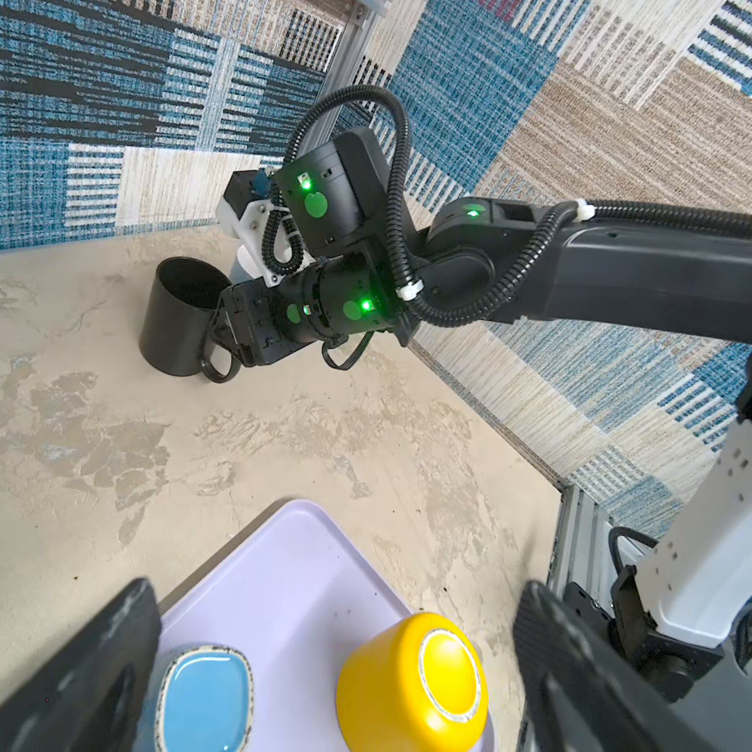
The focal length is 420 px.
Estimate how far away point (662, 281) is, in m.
0.231
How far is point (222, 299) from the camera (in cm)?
38.5
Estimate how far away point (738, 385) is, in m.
0.580
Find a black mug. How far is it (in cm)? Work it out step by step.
Position in the image: (181, 318)
Endpoints: (186, 375), (201, 260)
Span in the image = √((201 - 186)² + (375 - 260)²) = 116 px
Actual span ≈ 12.0 cm
Depth = focal length × actual span / span in the image = 420 × 12.0 / 116 = 43.4 cm
